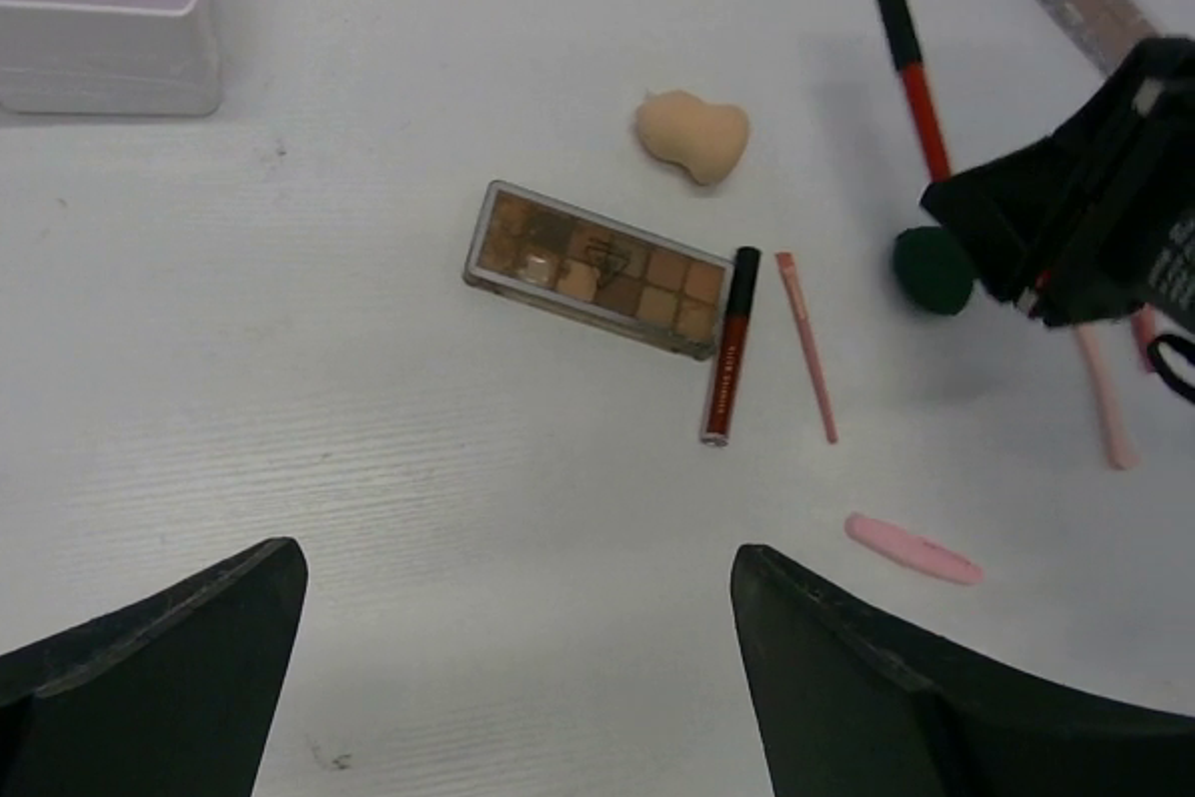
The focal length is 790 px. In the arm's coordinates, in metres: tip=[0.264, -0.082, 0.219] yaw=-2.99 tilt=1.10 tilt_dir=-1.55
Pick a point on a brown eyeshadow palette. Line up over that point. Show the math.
Brown eyeshadow palette: pixel (543, 253)
Spot straight below the gripper: (421, 595)
Gap right in the image ≈ 0.051 m
Gap up in the image ≈ 0.161 m
Image right, in the arm's axes = (cos(yaw), sin(yaw)) = (cos(-2.99), sin(-2.99)) = (-0.989, -0.151)
Image up, in the arm's axes = (-sin(yaw), cos(yaw)) = (0.151, -0.989)
Move = gap right × image right + gap up × image up = 0.051 × (-0.989, -0.151) + 0.161 × (0.151, -0.989) = (-0.026, -0.167) m
New position = tip + move = (0.264, -0.082) + (-0.026, -0.167) = (0.238, -0.249) m
Distance to move = √((-0.026)² + (-0.167)²) = 0.169 m
Lined up before moving (within 0.02 m)? 0.169 ≥ 0.02, so no
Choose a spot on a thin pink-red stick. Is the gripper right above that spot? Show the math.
Thin pink-red stick: pixel (787, 269)
Spot straight below the gripper: (421, 595)
Gap right in the image ≈ 0.183 m
Gap up in the image ≈ 0.169 m
Image right, in the arm's axes = (cos(yaw), sin(yaw)) = (cos(-2.99), sin(-2.99)) = (-0.989, -0.151)
Image up, in the arm's axes = (-sin(yaw), cos(yaw)) = (0.151, -0.989)
Move = gap right × image right + gap up × image up = 0.183 × (-0.989, -0.151) + 0.169 × (0.151, -0.989) = (-0.155, -0.195) m
New position = tip + move = (0.264, -0.082) + (-0.155, -0.195) = (0.109, -0.277) m
Distance to move = √((-0.155)² + (-0.195)²) = 0.249 m
Lined up (within 0.02 m)? 0.249 ≥ 0.02, so no
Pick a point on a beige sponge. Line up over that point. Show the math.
Beige sponge: pixel (699, 135)
Spot straight below the gripper: (421, 595)
Gap right in the image ≈ 0.122 m
Gap up in the image ≈ 0.219 m
Image right, in the arm's axes = (cos(yaw), sin(yaw)) = (cos(-2.99), sin(-2.99)) = (-0.989, -0.151)
Image up, in the arm's axes = (-sin(yaw), cos(yaw)) = (0.151, -0.989)
Move = gap right × image right + gap up × image up = 0.122 × (-0.989, -0.151) + 0.219 × (0.151, -0.989) = (-0.088, -0.235) m
New position = tip + move = (0.264, -0.082) + (-0.088, -0.235) = (0.176, -0.317) m
Distance to move = √((-0.088)² + (-0.235)²) = 0.251 m
Lined up before moving (within 0.02 m)? 0.251 ≥ 0.02, so no
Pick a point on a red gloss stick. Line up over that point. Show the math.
Red gloss stick: pixel (725, 375)
Spot straight below the gripper: (421, 595)
Gap right in the image ≈ 0.143 m
Gap up in the image ≈ 0.107 m
Image right, in the arm's axes = (cos(yaw), sin(yaw)) = (cos(-2.99), sin(-2.99)) = (-0.989, -0.151)
Image up, in the arm's axes = (-sin(yaw), cos(yaw)) = (0.151, -0.989)
Move = gap right × image right + gap up × image up = 0.143 × (-0.989, -0.151) + 0.107 × (0.151, -0.989) = (-0.125, -0.127) m
New position = tip + move = (0.264, -0.082) + (-0.125, -0.127) = (0.139, -0.209) m
Distance to move = √((-0.125)² + (-0.127)²) = 0.178 m
Lined up before moving (within 0.02 m)? 0.178 ≥ 0.02, so no
